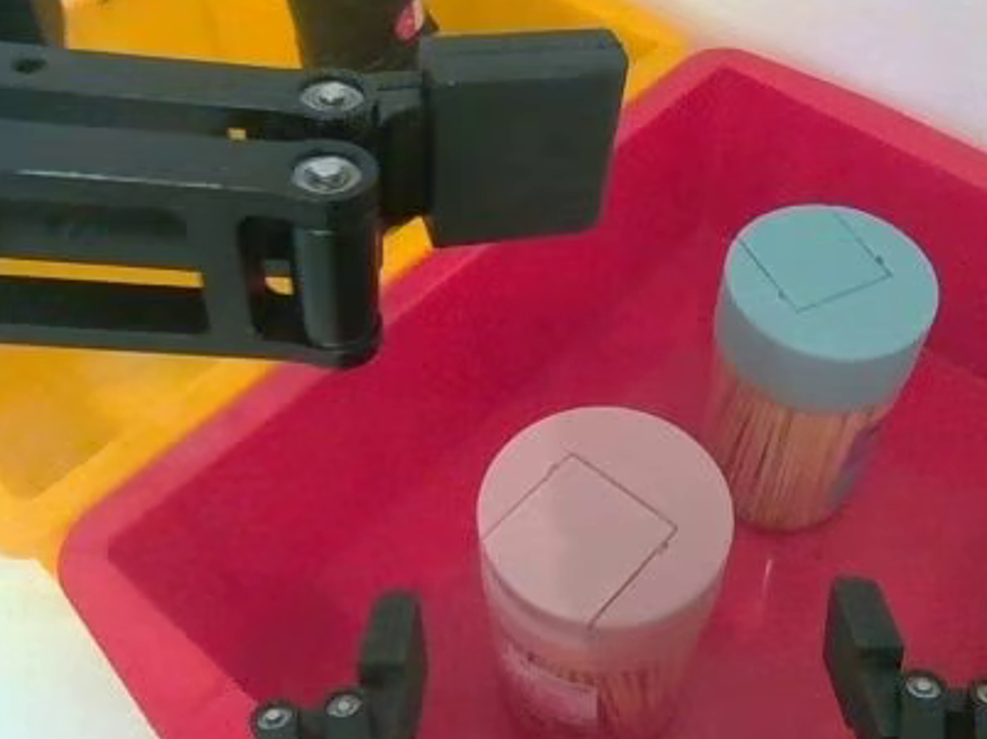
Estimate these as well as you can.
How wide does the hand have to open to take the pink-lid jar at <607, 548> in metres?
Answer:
0.047 m
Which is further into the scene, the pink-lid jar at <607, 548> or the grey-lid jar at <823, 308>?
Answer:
The grey-lid jar
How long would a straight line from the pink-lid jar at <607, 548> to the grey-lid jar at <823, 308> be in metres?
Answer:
0.079 m
